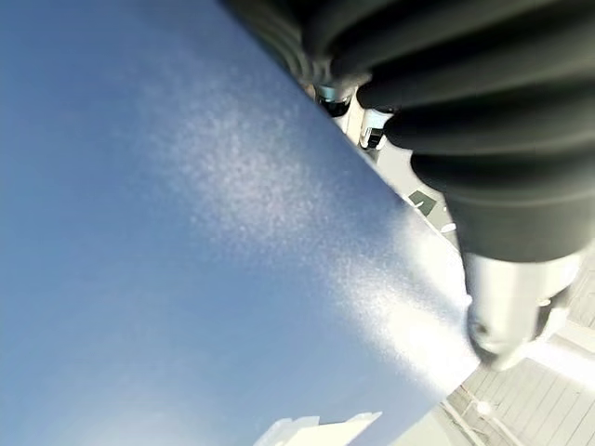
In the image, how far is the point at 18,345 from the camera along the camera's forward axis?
2.37 inches

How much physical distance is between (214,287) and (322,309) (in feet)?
0.12

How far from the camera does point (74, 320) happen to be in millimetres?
63

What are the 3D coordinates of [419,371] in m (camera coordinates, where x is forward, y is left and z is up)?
(0.140, -0.056, -0.063)

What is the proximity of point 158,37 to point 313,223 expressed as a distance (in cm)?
4.9

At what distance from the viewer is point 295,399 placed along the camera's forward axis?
0.11m

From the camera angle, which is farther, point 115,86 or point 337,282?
point 337,282

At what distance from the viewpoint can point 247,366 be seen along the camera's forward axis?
89mm

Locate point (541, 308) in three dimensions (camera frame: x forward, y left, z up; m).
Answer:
(0.076, -0.062, -0.018)

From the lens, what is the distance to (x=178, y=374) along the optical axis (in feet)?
0.26

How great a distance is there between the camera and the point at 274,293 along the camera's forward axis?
0.263 ft

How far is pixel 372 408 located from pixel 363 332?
0.189 ft

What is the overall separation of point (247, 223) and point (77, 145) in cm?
3.5

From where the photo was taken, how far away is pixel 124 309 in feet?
0.22

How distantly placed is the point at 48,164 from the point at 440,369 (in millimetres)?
168

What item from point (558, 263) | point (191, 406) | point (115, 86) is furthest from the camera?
point (191, 406)

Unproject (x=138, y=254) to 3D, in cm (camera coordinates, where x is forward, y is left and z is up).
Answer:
(6.4, 3.7, -0.3)

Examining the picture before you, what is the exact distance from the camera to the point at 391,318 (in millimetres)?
108

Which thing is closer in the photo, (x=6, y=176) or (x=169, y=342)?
(x=6, y=176)

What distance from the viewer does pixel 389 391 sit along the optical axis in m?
0.14

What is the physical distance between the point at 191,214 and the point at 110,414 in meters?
0.06

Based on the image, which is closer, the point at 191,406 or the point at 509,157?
the point at 509,157

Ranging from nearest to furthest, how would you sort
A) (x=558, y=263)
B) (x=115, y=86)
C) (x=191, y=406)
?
(x=115, y=86), (x=558, y=263), (x=191, y=406)
